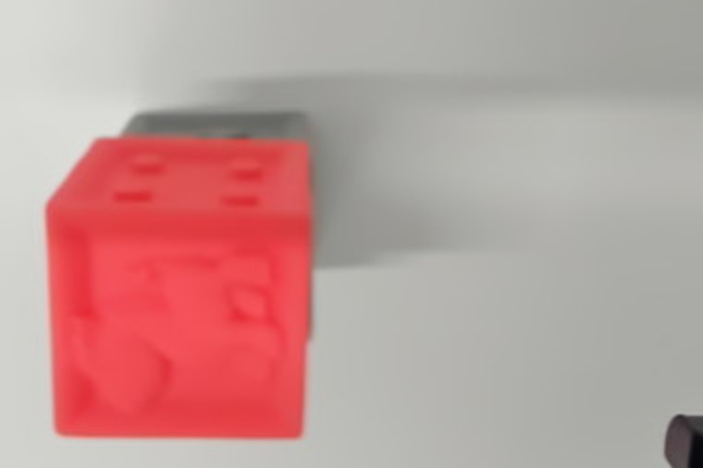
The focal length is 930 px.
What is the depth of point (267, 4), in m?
0.284
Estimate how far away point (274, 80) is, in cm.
29.0
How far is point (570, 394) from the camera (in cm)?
31.9
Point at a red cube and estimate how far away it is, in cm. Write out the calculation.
Position in the image: (178, 235)
Edges: (50, 286), (309, 286)
Size in the image = 309 - 50 = 259 px
Real size ≈ 5.4 cm
Distance = focal length * real size / size in the image = 930 * 5.4 / 259 = 19.4 cm
